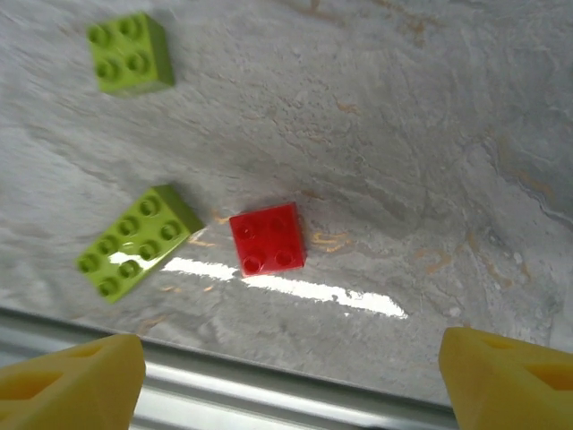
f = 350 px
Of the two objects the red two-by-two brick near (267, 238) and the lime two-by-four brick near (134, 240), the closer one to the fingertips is the red two-by-two brick.
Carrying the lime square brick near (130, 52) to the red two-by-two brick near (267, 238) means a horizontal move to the right in the frame.
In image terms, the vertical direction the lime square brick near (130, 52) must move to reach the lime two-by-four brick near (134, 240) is down.
